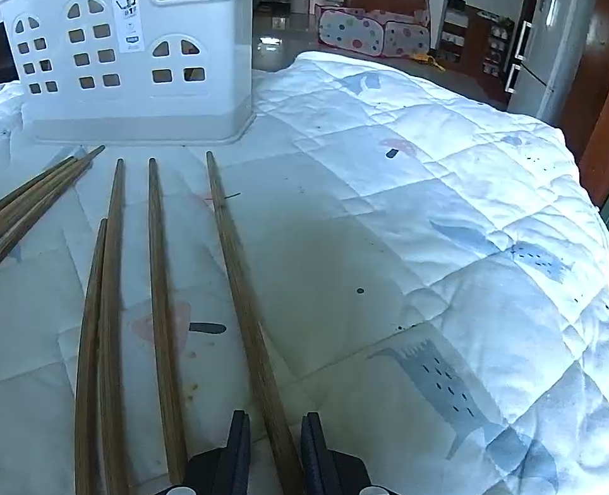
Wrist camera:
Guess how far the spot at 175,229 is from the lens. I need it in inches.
Approx. 7.6 in.
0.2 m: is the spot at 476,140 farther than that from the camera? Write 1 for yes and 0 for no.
1
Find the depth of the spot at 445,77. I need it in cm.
Approx. 325.0 cm.
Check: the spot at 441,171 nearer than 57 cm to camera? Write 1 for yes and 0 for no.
1
